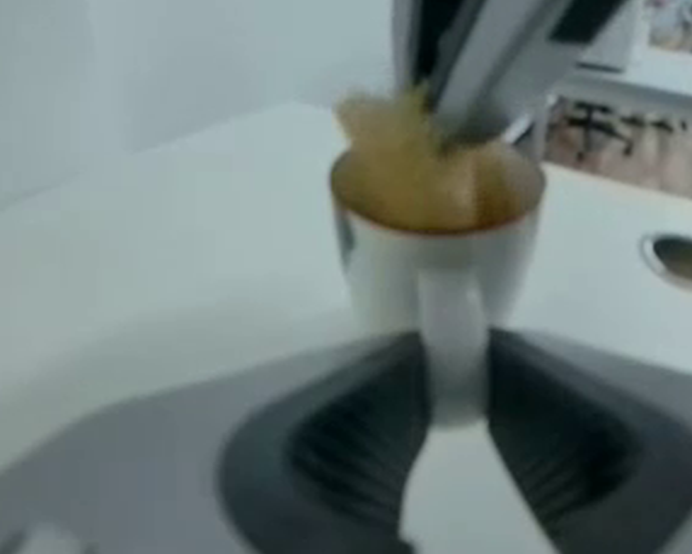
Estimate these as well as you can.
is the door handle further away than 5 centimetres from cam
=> Door handle not visible.
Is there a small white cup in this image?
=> Yep.
